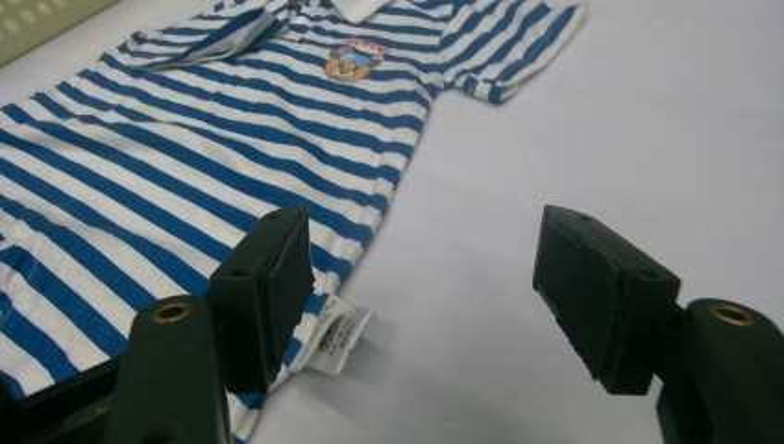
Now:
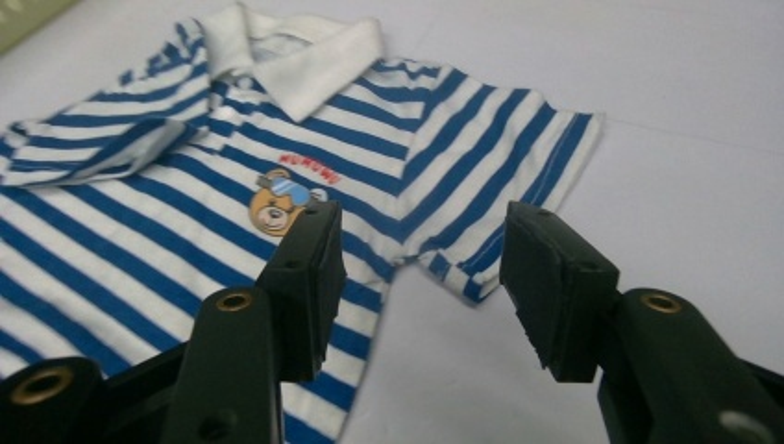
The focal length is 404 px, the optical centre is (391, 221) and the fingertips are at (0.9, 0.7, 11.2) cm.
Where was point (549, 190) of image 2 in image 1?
[548, 44]
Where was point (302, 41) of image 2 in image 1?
out of view
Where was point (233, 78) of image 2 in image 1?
[305, 1]
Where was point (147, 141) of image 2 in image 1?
[242, 31]
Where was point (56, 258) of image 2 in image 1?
[175, 104]
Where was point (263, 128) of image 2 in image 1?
[330, 29]
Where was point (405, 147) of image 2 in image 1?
[440, 30]
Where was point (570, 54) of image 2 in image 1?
out of view
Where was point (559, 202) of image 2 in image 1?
[553, 55]
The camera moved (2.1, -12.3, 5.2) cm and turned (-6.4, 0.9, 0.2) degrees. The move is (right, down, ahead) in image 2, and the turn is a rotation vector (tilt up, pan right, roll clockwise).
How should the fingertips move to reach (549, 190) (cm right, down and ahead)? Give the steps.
Same point in image 1: (548, 44)
Lens distortion: small
Corrected for the turn = (548, 44) rotated by (6.4, -0.9, -0.2) degrees = (549, -12)
Parallax in y = -12 - 190 = -202 px
Pixels from centre = -12 - 221 = -233 px
Depth = (focal length × move down - pixels from centre × move ahead) / parallax = (404 × (-12.3) - (-233) × 5.2) / (-202) = (-4969.2 - (-1211.6)) / (-202) = -3757.6 / (-202) = 18.6 cm
Right of the camera = (x - centre x) × depth / focal length = (549 - 391) × 18.6 / 404 = 7.3 cm
Down from the camera = (y - centre y) × depth / focal length = (190 - 221) × 18.6 / 404 = -1.4 cm
Offset = (right, down, depth) - fingertips = (7.3, -1.4, 18.6) - (0.9, 0.7, 11.2) = (6.4, -2.1, 7.4) cm
Would closing now pinch that exact spot? no
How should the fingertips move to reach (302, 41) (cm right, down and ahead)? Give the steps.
Same point in image 1: out of view, so can't triangulate
Estimated depth ≈ 25.4 cm
Right of the camera = (x - centre x) × depth / focal length = (302 - 391) × 25.4 / 404 = -5.6 cm
Down from the camera = (y - centre y) × depth / focal length = (41 - 221) × 25.4 / 404 = -11.3 cm
Offset = (right, down, depth) - fingertips = (-5.6, -11.3, 25.4) - (0.9, 0.7, 11.2) = (-6.5, -12.0, 14.2) cm
Would closing now pinch that exact spot? no
